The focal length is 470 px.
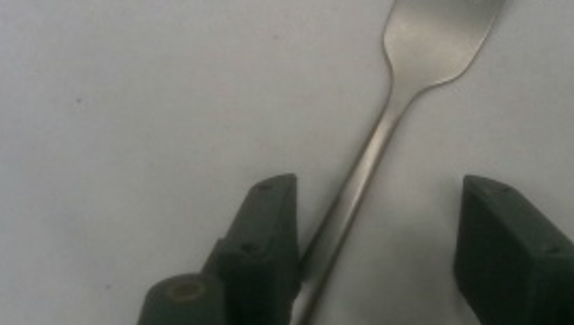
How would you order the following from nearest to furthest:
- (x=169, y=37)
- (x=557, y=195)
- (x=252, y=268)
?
(x=252, y=268) < (x=557, y=195) < (x=169, y=37)

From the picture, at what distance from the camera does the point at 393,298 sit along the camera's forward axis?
106mm

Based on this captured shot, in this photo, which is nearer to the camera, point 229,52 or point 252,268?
point 252,268

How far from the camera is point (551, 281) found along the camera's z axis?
0.207ft

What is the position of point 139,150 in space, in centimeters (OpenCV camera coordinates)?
(-3.6, -0.3, 12.1)

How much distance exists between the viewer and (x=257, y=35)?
11.9 centimetres

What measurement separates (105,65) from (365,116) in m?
0.07

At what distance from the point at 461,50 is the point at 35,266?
0.389ft

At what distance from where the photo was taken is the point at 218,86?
12.0 centimetres

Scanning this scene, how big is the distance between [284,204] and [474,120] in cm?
5.3

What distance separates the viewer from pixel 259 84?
11.8 centimetres

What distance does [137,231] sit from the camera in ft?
0.39

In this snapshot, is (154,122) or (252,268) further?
(154,122)

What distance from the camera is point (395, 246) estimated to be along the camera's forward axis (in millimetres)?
108

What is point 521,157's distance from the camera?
105 millimetres

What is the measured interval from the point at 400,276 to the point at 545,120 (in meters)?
0.05

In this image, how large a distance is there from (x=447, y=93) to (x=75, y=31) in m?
0.10

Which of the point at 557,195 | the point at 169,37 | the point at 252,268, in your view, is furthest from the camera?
the point at 169,37

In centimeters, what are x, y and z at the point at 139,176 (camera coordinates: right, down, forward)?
(-3.6, 0.4, 12.1)

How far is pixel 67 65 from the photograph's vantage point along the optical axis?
127 millimetres

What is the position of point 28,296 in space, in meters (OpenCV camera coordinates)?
(-0.064, 0.034, 0.123)

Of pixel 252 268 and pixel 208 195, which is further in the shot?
pixel 208 195
